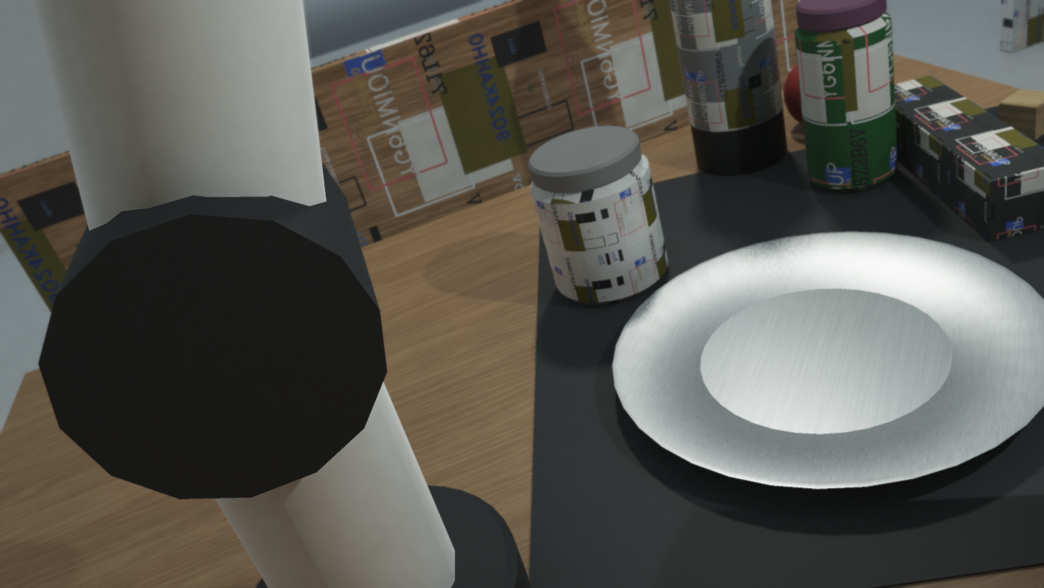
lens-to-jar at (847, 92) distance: 59.6 centimetres.
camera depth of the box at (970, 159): 54.8 centimetres.
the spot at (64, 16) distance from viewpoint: 23.2 centimetres.
